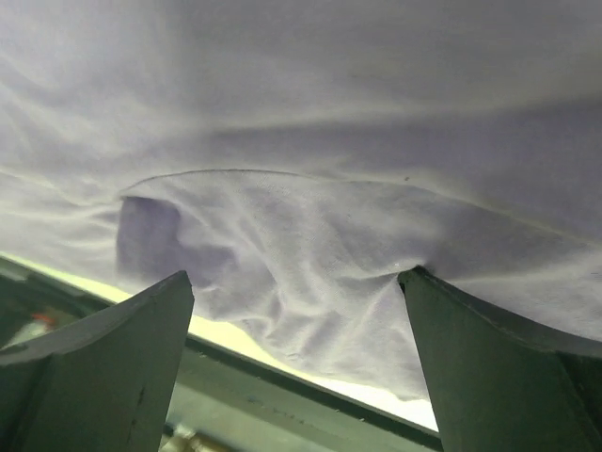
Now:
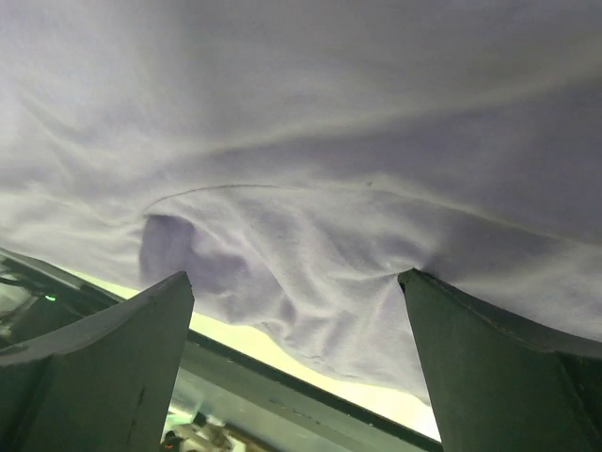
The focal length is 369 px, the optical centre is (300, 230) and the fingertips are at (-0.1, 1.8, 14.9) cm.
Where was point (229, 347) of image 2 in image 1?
[209, 342]
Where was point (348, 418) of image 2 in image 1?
[336, 414]
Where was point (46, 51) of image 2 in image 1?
out of view
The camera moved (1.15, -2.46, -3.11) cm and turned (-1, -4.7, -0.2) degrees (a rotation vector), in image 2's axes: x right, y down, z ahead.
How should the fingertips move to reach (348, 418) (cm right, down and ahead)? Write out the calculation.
Same point in image 1: (336, 414)
Lens distortion: small
Corrected for the turn = (336, 414) rotated by (1, 4.7, 0.2) degrees = (366, 408)
Disparity in x = 366 − 348 = 18 px
Pixels from centre = 366 − 300 = 66 px
Depth = (focal length × move right − pixels from centre × move ahead) ÷ disparity = (369 × 1.15 − 66 × (-3.11)) ÷ 18 = (424.35 − (-205.26)) ÷ 18 = 629.61 ÷ 18 = 35.0 cm
Right of the camera = (x − centre x) × depth ÷ focal length = (348 − 300) × 35.0 ÷ 369 = 4.6 cm
Down from the camera = (y − centre y) × depth ÷ focal length = (418 − 230) × 35.0 ÷ 369 = 17.8 cm
Offset = (right, down, depth) − fingertips = (4.6, 17.8, 35.0) − (-0.1, 1.8, 14.9) = (4.7, 16.0, 20.1) cm
Between the fingers? no
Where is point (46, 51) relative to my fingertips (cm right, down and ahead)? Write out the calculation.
Same point in image 1: out of view, so can't triangulate
Depth by eye ≈ 14.9 cm
Right of the camera ≈ -10.4 cm
Down from the camera ≈ -7.3 cm
Offset = (right, down, depth) − fingertips = (-10.4, -7.3, 14.9) − (-0.1, 1.8, 14.9) = (-10.3, -9.1, 0.0) cm
Between the fingers? no
